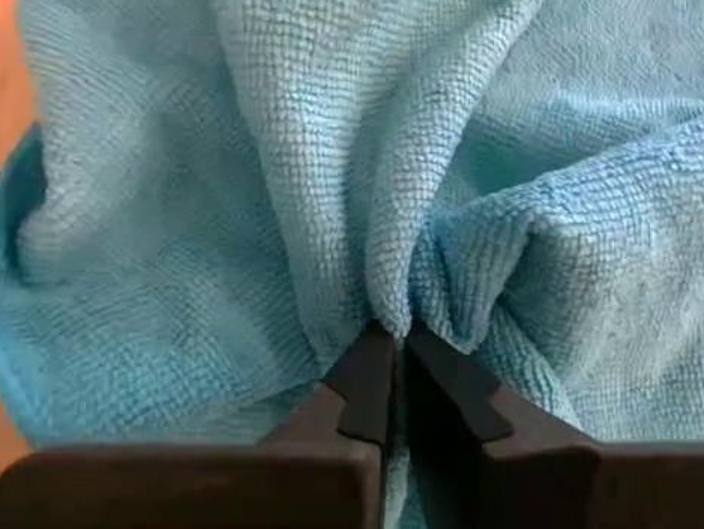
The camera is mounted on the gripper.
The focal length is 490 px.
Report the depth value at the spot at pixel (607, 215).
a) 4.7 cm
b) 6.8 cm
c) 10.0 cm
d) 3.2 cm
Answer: c) 10.0 cm
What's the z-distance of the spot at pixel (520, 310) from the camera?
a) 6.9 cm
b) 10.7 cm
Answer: b) 10.7 cm
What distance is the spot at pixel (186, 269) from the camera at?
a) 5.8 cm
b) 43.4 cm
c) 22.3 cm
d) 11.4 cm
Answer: d) 11.4 cm
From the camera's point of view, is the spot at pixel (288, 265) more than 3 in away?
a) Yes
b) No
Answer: a) Yes
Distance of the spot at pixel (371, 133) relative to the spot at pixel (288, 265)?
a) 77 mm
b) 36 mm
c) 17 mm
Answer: b) 36 mm
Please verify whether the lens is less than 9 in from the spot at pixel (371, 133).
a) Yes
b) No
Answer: a) Yes
